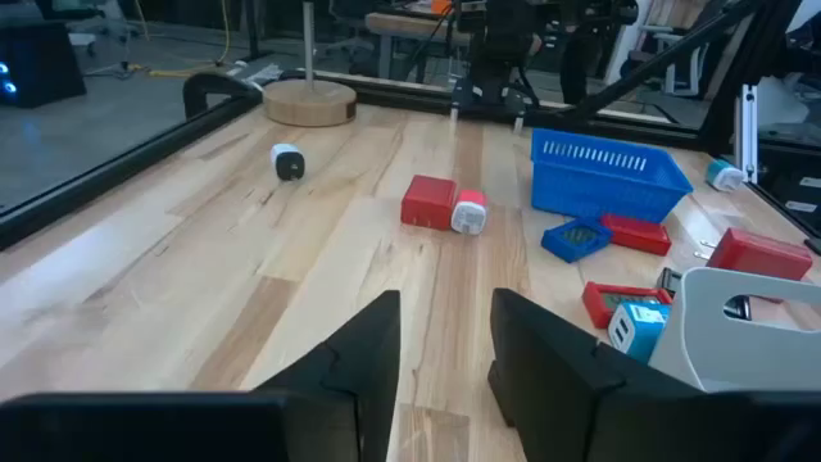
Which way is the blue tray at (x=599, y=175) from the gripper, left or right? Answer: right
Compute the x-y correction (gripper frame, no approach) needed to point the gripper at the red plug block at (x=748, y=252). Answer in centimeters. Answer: right by 26.9, down by 7.5
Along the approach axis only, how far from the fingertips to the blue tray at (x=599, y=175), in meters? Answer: 0.312
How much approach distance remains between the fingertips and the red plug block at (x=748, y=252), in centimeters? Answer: 22.2
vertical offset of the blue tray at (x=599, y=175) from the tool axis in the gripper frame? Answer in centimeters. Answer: down by 2.9
